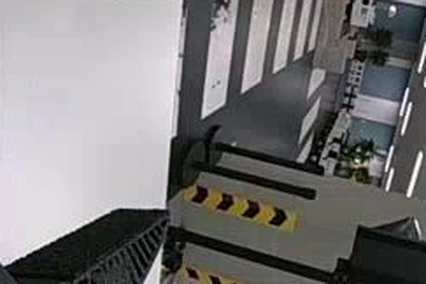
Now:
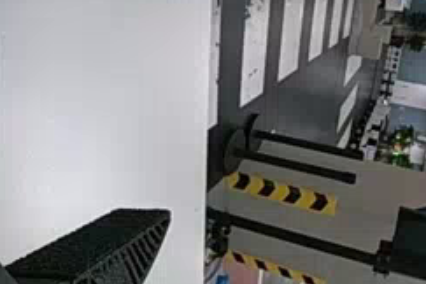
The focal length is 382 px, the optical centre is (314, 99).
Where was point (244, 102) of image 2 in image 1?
[206, 114]
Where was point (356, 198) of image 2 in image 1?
[315, 214]
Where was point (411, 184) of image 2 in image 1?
[369, 201]
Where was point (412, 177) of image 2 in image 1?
[371, 193]
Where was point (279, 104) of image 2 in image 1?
[241, 116]
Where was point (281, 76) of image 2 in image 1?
[244, 88]
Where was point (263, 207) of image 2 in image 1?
[221, 222]
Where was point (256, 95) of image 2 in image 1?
[218, 107]
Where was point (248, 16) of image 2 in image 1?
[213, 28]
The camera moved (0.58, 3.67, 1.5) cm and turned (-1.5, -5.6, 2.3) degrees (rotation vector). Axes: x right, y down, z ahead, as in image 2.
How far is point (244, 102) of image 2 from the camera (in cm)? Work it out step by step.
In image 1: (206, 114)
Lens distortion: small
Corrected for the turn = (206, 114) rotated by (1.5, 5.6, -2.3) degrees = (246, 107)
Shift in y = 107 − 102 = 5 px, too small to triangulate
Depth ≈ 277.0 cm
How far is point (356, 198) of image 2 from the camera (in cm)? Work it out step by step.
In image 1: (315, 214)
Lens distortion: small
Corrected for the turn = (315, 214) rotated by (1.5, 5.6, -2.3) degrees = (357, 203)
Shift in y = 203 − 198 = 5 px, too small to triangulate
Depth ≈ 266.3 cm
